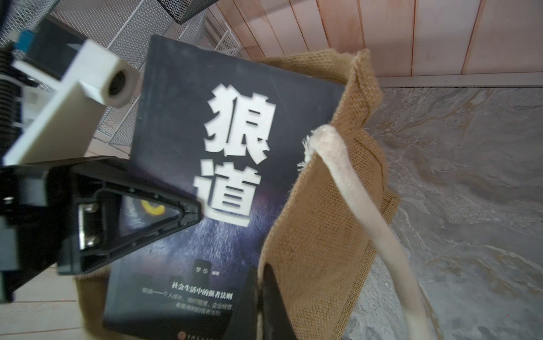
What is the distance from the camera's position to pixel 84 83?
0.108 metres

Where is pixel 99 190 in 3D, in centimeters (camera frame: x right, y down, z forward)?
(-9.3, 1.2, 11.0)

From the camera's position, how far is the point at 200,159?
12.7 centimetres

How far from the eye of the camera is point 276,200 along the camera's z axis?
12.8 cm

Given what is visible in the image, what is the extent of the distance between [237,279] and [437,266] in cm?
23.7

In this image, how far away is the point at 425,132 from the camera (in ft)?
0.906

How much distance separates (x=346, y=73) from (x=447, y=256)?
23.8 cm

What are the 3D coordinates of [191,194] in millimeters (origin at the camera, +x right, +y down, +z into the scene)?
(-45, 16, 123)

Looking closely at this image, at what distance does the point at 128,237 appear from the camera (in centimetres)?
12.1

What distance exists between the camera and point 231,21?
46.7 centimetres

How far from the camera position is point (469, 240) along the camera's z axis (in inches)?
8.23

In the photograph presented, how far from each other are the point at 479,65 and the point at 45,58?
48.6cm

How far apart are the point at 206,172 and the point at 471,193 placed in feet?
0.988

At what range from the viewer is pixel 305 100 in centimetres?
11.8

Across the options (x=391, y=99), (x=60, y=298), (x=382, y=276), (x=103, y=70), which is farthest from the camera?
(x=60, y=298)

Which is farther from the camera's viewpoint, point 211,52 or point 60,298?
point 60,298

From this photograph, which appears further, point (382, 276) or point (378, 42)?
point (378, 42)
